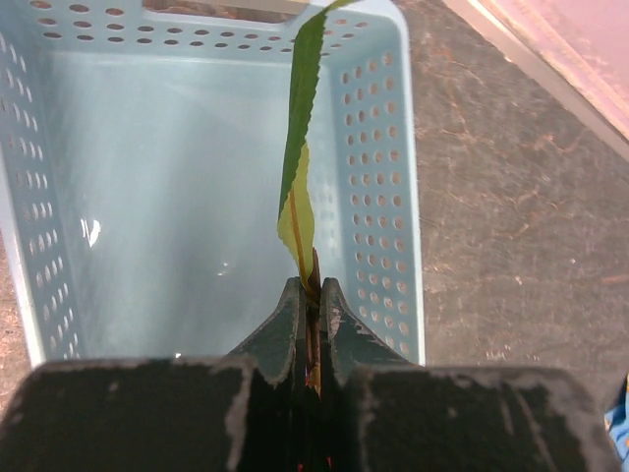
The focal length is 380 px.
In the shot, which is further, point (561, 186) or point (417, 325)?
point (561, 186)

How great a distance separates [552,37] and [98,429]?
50.6cm

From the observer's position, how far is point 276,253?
0.287 m

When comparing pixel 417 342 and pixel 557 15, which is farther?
pixel 557 15

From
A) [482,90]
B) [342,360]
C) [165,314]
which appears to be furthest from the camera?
[482,90]

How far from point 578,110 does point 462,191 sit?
0.701ft

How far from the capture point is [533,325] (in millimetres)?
454

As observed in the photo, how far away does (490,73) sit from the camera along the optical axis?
1.244ft

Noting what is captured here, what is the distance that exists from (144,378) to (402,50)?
239mm

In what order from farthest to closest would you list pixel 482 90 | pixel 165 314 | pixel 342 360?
pixel 482 90
pixel 165 314
pixel 342 360

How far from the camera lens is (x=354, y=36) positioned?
0.791ft

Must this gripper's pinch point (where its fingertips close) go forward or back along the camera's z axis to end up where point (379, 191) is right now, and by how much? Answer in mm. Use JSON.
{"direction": "forward", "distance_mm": 115}

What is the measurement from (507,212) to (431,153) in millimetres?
126

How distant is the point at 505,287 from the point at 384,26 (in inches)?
12.40

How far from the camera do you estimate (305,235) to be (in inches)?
4.86

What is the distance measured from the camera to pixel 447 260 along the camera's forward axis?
1.231 feet

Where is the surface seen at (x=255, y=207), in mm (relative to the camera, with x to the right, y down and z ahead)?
(-47, -20, 276)

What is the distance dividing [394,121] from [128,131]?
0.165m

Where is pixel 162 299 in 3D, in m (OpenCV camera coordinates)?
(-0.104, 0.042, 0.252)

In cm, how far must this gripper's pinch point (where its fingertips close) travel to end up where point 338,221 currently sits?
16.3

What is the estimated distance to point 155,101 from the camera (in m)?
0.239

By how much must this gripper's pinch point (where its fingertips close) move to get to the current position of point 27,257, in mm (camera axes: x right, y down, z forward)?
(-119, -10, 7)

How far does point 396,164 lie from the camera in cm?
24.8

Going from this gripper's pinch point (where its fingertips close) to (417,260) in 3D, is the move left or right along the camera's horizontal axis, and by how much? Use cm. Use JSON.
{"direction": "right", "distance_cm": 6.5}

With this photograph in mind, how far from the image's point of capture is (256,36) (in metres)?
0.235

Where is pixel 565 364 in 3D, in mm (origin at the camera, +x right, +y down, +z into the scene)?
(321, 169, 496)

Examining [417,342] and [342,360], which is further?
[417,342]
